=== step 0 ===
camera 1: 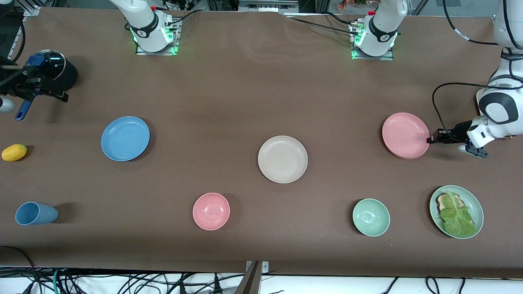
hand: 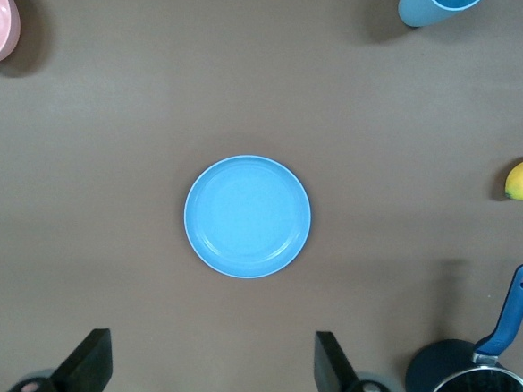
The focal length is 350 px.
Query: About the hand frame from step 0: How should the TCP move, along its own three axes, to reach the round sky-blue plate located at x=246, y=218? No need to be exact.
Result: About 26mm right, 6mm up and 402mm forward.
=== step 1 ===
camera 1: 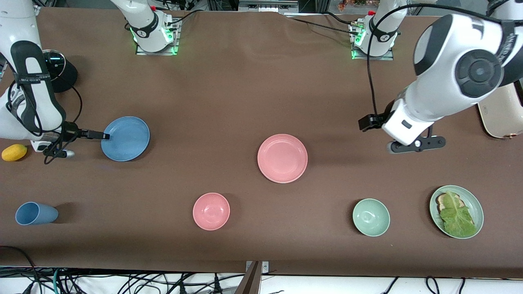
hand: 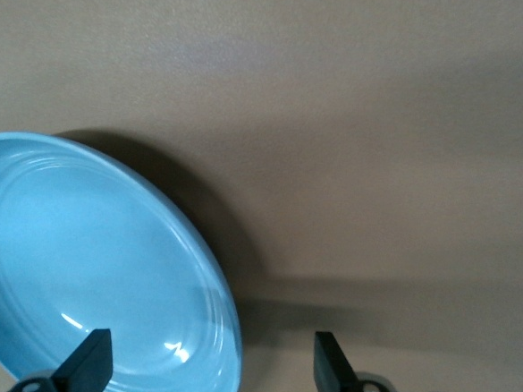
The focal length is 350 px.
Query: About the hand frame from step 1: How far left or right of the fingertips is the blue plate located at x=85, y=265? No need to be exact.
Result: Around 77mm left.
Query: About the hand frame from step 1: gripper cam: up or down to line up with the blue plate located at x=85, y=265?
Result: That's a move up.
